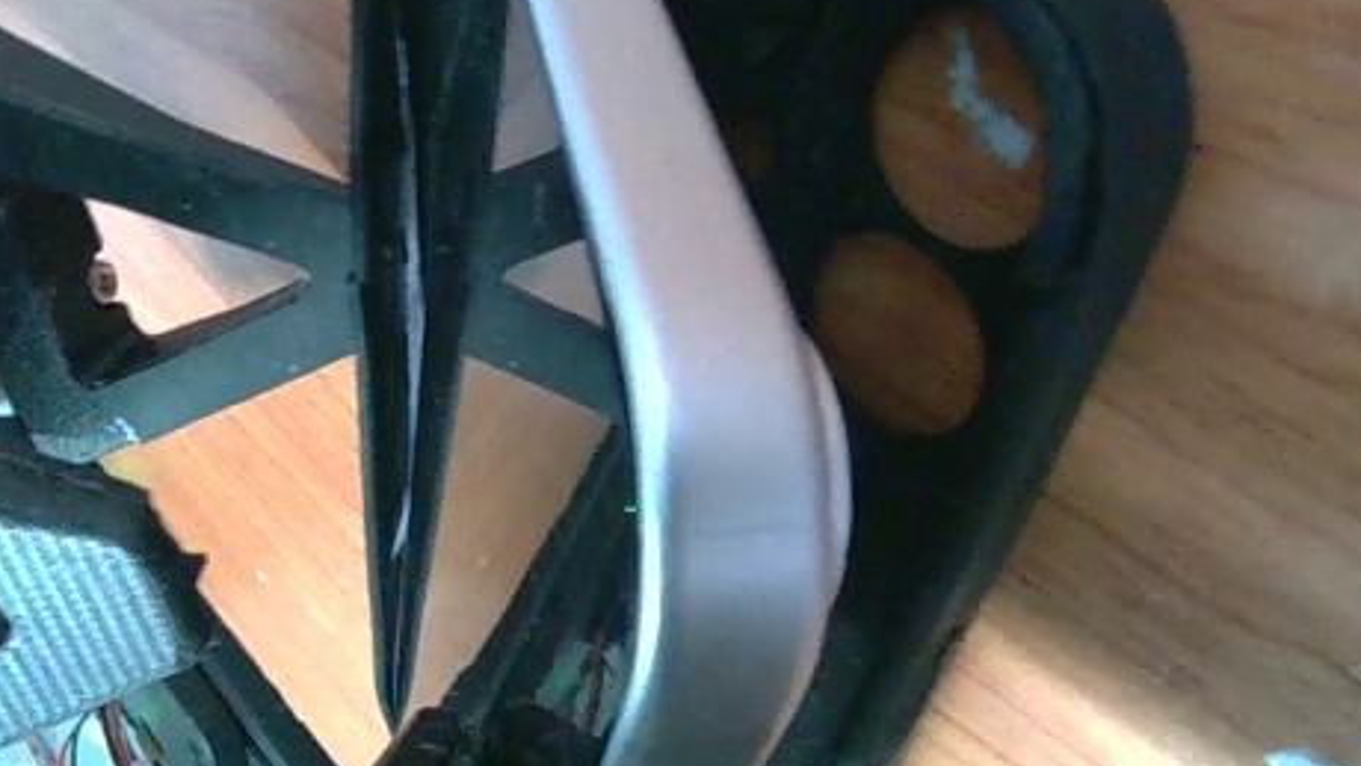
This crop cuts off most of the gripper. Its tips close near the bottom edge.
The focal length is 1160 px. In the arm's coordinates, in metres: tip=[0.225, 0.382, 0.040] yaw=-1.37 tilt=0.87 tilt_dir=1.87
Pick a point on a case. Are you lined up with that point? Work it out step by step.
Case: pixel (1087, 36)
Going straight down, the gripper lands at: (806, 581)
Gap right in the image ≈ 0.019 m
Gap up in the image ≈ 0.059 m
Image right, in the arm's axes = (cos(yaw), sin(yaw)) = (cos(-1.37), sin(-1.37)) = (0.199, -0.980)
Image up, in the arm's axes = (-sin(yaw), cos(yaw)) = (0.980, 0.199)
Move = gap right × image right + gap up × image up = 0.019 × (0.199, -0.980) + 0.059 × (0.980, 0.199) = (0.062, -0.007) m
Target = tip + move = (0.225, 0.382) + (0.062, -0.007) = (0.287, 0.375) m
Distance to move = √(0.062² + (-0.007)²) = 0.062 m
Lined up (within 0.02 m)? 0.062 ≥ 0.02, so no
